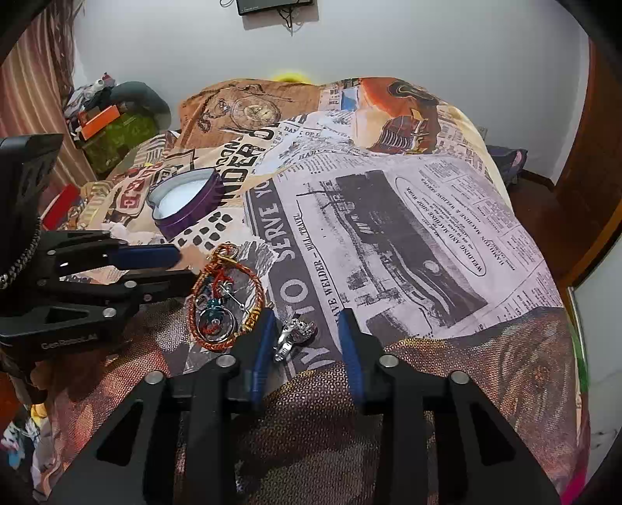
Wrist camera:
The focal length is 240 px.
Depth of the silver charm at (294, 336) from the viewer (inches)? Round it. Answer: Approximately 5 in
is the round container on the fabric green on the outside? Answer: no, it's purple.
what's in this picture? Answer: black robot grippers are over a surface covered in printed, newspaper-style fabric, with some jewellery and a round purple container on it.
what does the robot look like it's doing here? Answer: it seems to be reaching to pick up or sort some small jewellery.
